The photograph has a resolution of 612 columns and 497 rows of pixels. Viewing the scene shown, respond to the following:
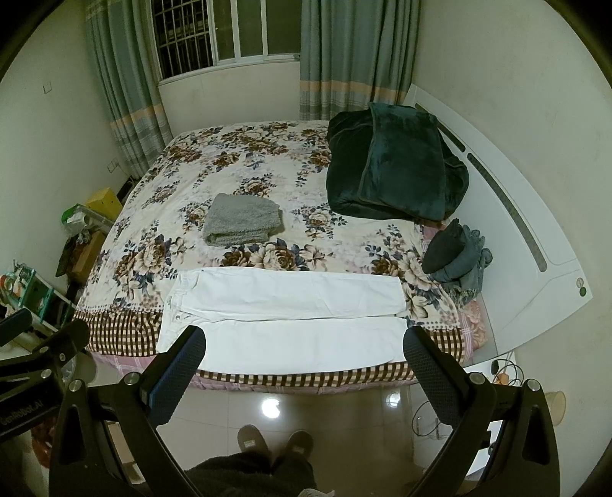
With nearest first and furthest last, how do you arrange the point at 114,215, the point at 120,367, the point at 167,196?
the point at 120,367
the point at 167,196
the point at 114,215

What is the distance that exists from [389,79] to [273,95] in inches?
36.26

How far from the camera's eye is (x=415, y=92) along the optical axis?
1.239m

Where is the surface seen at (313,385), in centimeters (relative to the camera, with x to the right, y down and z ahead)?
(2.7, 37.9, 63.7)

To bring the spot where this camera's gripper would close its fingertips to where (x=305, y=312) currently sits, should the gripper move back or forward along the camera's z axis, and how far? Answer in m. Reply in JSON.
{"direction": "forward", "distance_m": 0.599}

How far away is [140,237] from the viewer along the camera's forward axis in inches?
35.86

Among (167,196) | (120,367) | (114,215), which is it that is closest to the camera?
(120,367)

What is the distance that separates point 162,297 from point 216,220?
1.184 feet

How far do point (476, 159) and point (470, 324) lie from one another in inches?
28.87

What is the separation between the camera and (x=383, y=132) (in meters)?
0.905

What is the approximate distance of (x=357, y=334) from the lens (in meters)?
0.687

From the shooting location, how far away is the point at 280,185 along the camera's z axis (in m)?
1.098

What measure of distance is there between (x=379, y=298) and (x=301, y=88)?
1.611 metres

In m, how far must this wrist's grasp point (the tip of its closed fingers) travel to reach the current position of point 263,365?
0.586

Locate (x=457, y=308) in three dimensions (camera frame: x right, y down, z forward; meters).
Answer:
(0.577, 0.186, 0.735)

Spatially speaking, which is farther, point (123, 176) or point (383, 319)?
point (123, 176)

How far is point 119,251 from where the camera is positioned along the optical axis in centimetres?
86.8

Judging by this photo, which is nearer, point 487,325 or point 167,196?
point 487,325

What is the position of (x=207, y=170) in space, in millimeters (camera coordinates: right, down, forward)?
(-545, -501, 1186)

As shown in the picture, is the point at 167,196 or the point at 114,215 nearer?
the point at 167,196

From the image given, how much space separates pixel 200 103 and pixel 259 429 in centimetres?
232.8

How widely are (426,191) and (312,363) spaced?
786mm

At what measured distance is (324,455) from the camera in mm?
788

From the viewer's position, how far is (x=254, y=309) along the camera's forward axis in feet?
2.378

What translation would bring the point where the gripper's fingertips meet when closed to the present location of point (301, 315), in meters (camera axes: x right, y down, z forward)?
(-0.007, 0.139, 0.590)

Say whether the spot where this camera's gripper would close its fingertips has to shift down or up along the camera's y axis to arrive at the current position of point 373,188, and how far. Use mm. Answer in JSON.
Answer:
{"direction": "up", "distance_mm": 316}

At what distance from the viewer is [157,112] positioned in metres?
1.472
